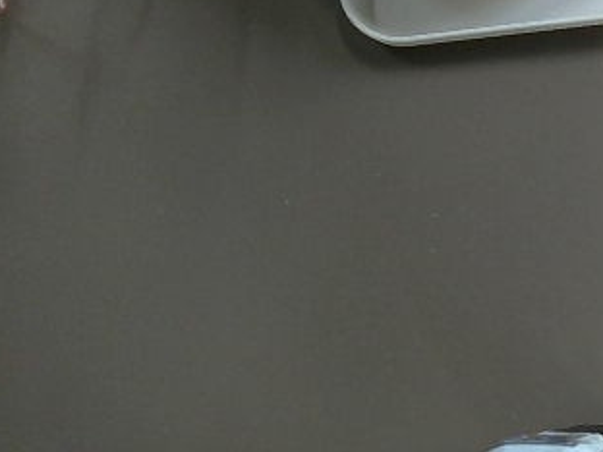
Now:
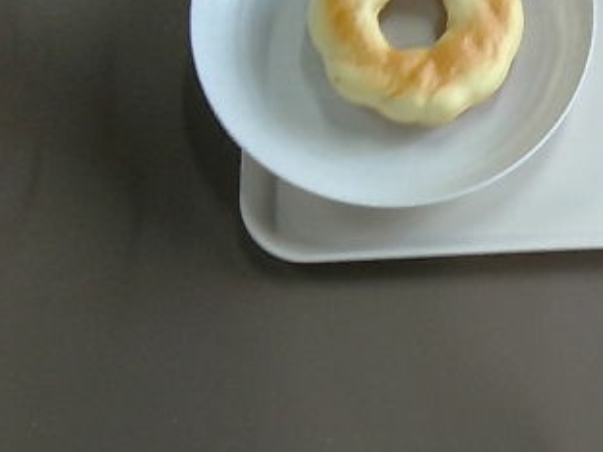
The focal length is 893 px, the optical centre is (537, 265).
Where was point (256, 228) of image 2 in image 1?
[355, 17]
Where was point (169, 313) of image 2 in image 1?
[277, 105]
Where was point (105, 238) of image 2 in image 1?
[216, 39]
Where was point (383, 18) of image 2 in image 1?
out of view
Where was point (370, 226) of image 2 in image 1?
[464, 11]
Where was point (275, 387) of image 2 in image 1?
[378, 168]
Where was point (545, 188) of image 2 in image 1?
out of view
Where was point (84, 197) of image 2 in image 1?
[195, 3]
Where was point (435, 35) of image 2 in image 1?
out of view
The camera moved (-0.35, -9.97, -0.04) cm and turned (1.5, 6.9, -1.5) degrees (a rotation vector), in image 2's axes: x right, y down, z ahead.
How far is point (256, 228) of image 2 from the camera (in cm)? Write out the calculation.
In image 1: (355, 17)
Lens distortion: small
Corrected for the turn = (355, 17) rotated by (-1.5, -6.9, 1.5) degrees = (248, 28)
Shift in y = 28 - 228 = -200 px
Pixels from centre = 28 - 265 = -237 px
Depth = (focal length × move down - pixels from centre × move ahead) / shift = (893 × (-9.97) - (-237) × (-0.04)) / (-200) = (-8903.21 - 9.48) / (-200) = -8912.69 / (-200) = 44.6 cm
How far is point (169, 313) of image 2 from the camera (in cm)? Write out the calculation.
In image 1: (277, 105)
Lens distortion: small
Corrected for the turn = (277, 105) rotated by (-1.5, -6.9, 1.5) degrees = (161, 114)
Shift in y = 114 - 313 = -199 px
Pixels from centre = 114 - 265 = -151 px
Depth = (focal length × move down - pixels from centre × move ahead) / shift = (893 × (-9.97) - (-151) × (-0.04)) / (-199) = (-8903.21 - 6.04) / (-199) = -8909.25 / (-199) = 44.8 cm
